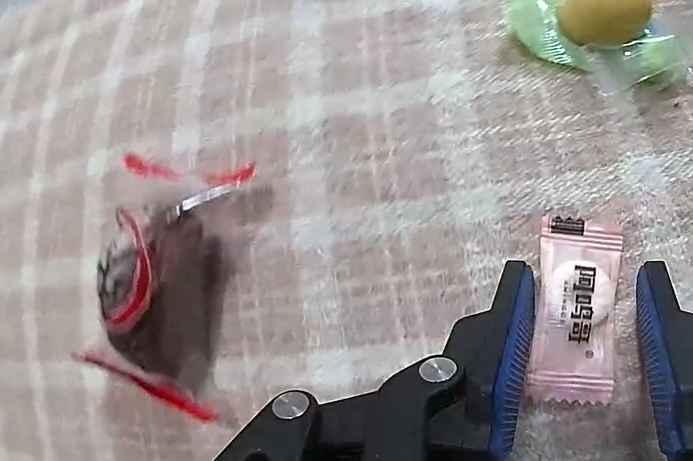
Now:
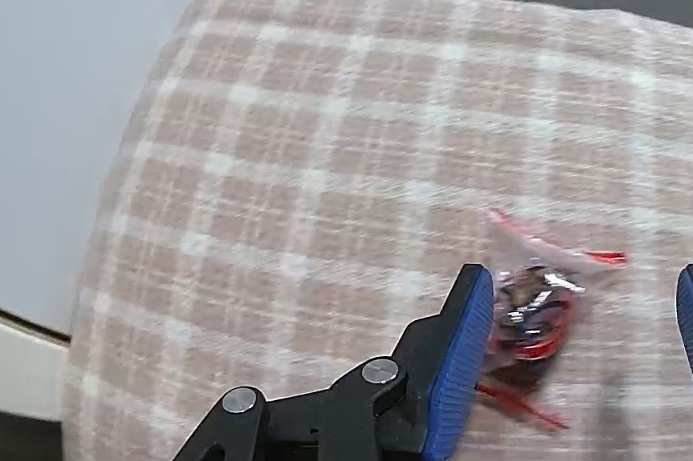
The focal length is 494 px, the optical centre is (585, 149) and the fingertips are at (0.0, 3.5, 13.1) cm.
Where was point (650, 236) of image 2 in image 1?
[312, 131]
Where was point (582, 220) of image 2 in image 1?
[231, 136]
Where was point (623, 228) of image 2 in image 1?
[276, 131]
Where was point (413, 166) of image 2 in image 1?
[93, 138]
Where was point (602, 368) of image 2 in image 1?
[265, 331]
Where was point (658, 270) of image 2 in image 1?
[325, 177]
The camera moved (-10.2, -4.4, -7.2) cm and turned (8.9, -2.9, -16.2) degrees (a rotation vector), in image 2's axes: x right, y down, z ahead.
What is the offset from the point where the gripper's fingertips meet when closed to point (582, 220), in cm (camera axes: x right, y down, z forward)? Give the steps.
Same point in image 1: (231, 136)
Lens distortion: too large to triangulate
Estimated depth ≈ 20.6 cm
Right of the camera = (x − centre x) × depth ÷ focal length = (582 − 585) × 20.6 ÷ 494 = -0.1 cm
Down from the camera = (y − centre y) × depth ÷ focal length = (220 − 149) × 20.6 ÷ 494 = 3.0 cm
From the fingertips = (right, down, depth) − fingertips = (-0.1, 3.0, 20.6) − (0.0, 3.5, 13.1) = (-0.1, -0.5, 7.5) cm
Is that point where the fingertips would close? no
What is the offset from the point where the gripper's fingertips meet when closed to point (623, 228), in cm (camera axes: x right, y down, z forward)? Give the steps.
Same point in image 1: (276, 131)
Lens distortion: too large to triangulate
Estimated depth ≈ 20.9 cm
Right of the camera = (x − centre x) × depth ÷ focal length = (623 − 585) × 20.9 ÷ 494 = 1.6 cm
Down from the camera = (y − centre y) × depth ÷ focal length = (228 − 149) × 20.9 ÷ 494 = 3.3 cm
From the fingertips = (right, down, depth) − fingertips = (1.6, 3.3, 20.9) − (0.0, 3.5, 13.1) = (1.6, -0.2, 7.8) cm
Is that point where the fingertips would close? no
